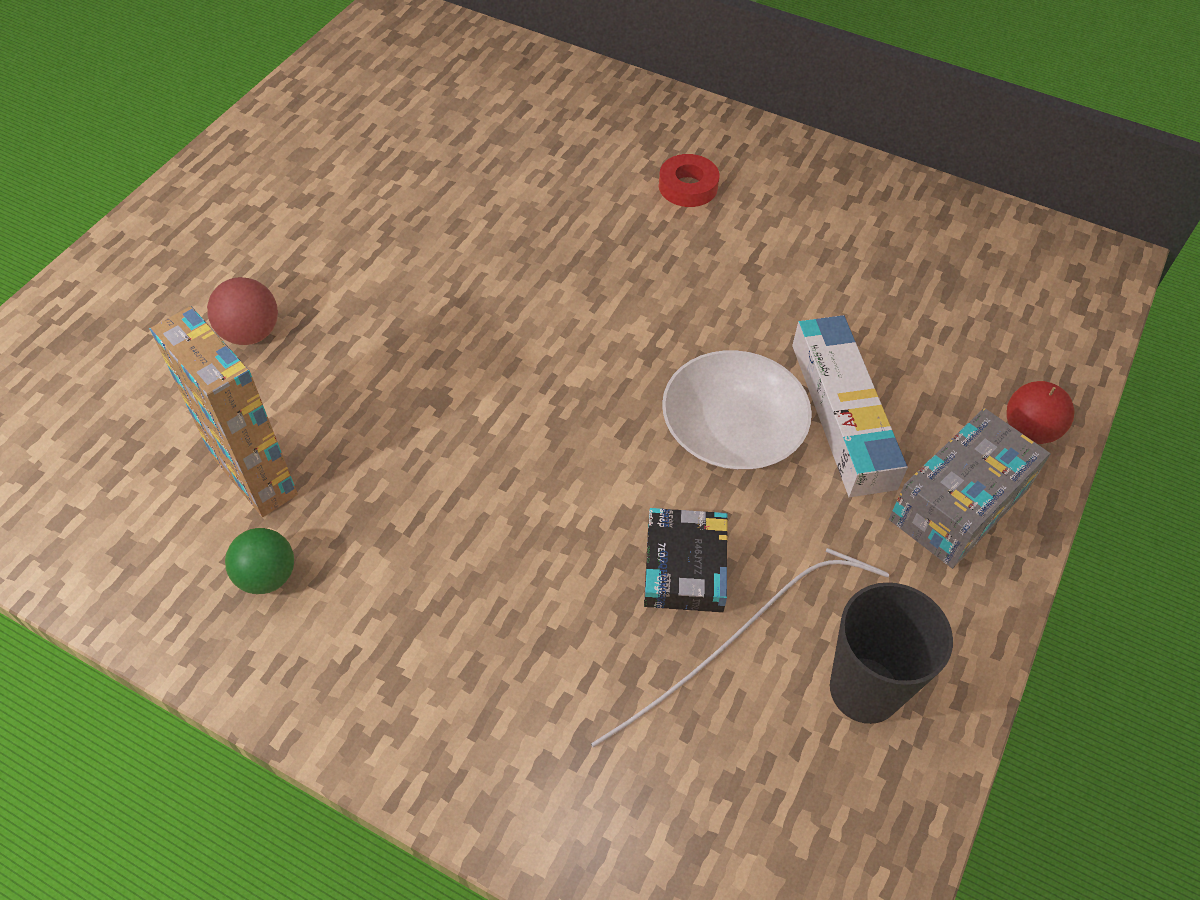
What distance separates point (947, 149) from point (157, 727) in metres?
1.303

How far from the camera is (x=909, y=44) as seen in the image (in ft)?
8.232

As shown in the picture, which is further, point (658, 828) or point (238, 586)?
point (238, 586)

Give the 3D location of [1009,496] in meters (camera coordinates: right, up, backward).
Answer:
(0.356, -0.040, -0.948)

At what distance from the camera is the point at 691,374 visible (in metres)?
1.070

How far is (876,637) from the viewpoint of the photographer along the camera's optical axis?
0.894 m

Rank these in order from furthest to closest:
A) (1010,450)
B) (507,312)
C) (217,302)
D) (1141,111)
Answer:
1. (1141,111)
2. (507,312)
3. (217,302)
4. (1010,450)

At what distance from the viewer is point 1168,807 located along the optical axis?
4.968ft

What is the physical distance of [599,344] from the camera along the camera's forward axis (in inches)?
44.04

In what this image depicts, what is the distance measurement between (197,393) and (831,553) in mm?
558

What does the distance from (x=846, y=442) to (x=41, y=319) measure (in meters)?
0.821

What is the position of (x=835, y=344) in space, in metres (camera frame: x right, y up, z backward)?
(0.231, 0.104, -1.072)

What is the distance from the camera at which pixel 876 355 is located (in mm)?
1116

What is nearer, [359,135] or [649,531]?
[649,531]

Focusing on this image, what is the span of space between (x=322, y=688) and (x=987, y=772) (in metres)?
0.542

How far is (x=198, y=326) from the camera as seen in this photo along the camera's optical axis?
0.884 m

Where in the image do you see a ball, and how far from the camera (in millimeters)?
[242,311], 1060 millimeters

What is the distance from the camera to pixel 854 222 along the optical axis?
4.027 ft
